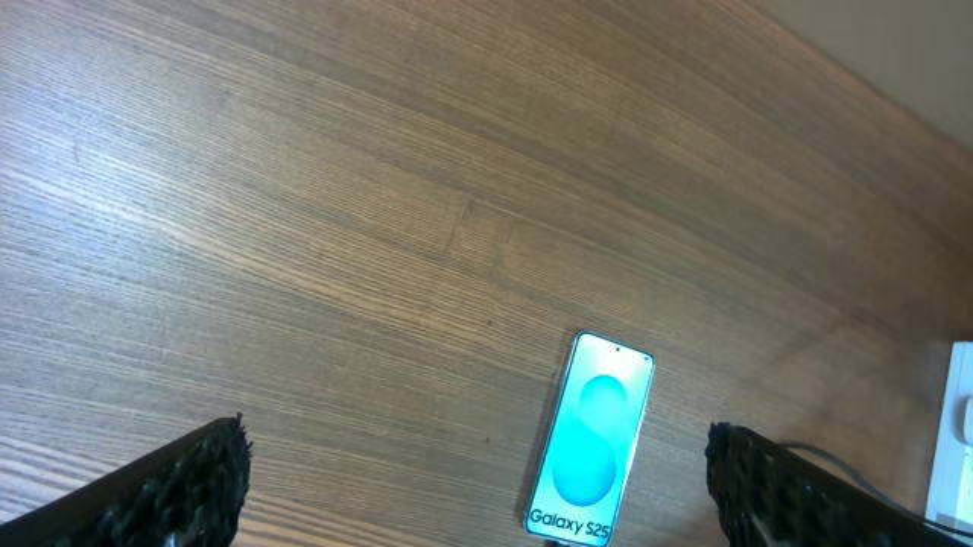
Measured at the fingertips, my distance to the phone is 0.287 metres.
